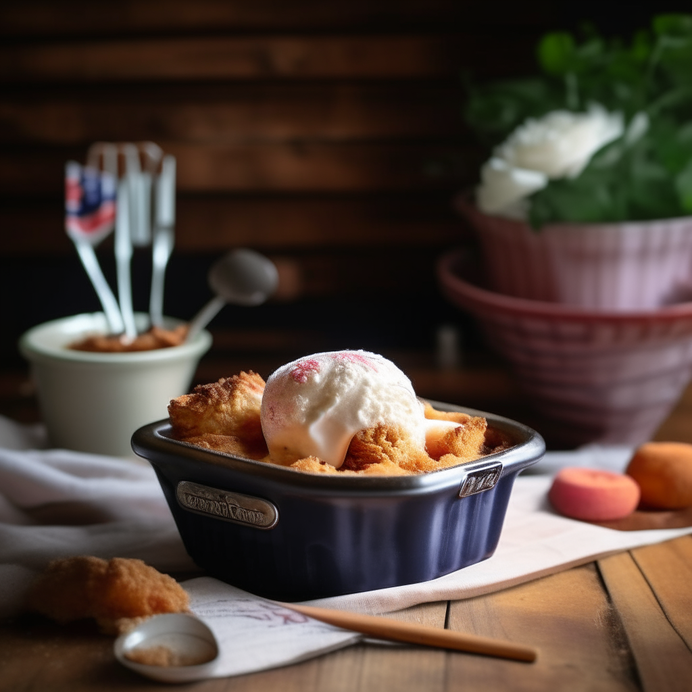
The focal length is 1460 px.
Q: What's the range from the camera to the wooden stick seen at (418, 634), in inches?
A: around 21.3 in
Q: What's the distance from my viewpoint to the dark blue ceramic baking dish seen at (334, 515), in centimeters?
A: around 55.1 cm
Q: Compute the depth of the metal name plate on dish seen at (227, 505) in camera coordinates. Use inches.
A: around 22.3 in
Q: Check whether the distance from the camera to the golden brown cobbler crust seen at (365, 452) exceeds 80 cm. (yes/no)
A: no
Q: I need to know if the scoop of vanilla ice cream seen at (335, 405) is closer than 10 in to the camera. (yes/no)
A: no
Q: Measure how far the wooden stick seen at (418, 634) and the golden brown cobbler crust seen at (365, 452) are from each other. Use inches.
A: around 2.8 in
